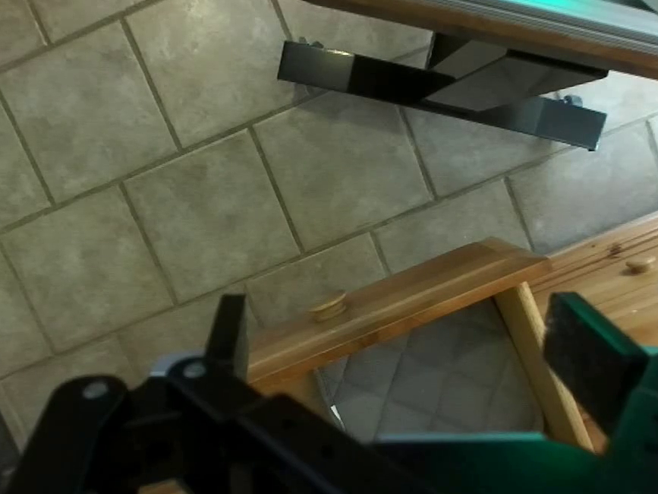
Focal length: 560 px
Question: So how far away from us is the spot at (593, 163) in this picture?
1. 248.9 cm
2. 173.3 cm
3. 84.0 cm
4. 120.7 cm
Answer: 4

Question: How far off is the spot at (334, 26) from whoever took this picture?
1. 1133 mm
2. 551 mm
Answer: 1

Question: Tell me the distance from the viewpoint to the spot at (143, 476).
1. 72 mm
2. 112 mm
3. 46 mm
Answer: 2

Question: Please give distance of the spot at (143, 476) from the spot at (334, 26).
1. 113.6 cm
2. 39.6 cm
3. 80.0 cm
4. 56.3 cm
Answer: 1

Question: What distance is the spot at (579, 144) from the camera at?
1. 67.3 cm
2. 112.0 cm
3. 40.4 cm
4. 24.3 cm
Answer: 2

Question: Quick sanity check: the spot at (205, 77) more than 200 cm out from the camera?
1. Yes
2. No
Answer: 2

